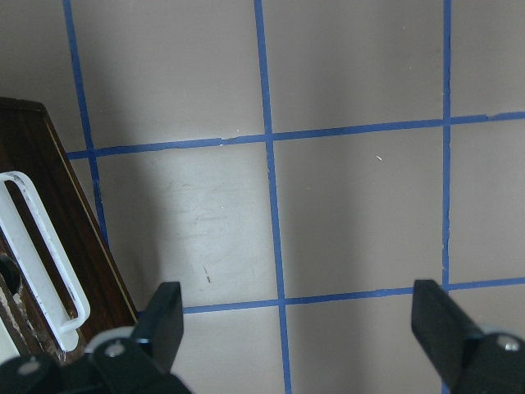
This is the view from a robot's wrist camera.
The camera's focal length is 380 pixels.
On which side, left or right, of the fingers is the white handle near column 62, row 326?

The white handle near column 62, row 326? left.

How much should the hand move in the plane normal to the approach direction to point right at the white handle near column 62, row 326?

It's 21.8 cm to the left and 13.2 cm down in the gripper's frame.

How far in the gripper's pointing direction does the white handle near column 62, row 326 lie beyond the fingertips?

It's 18.8 cm.

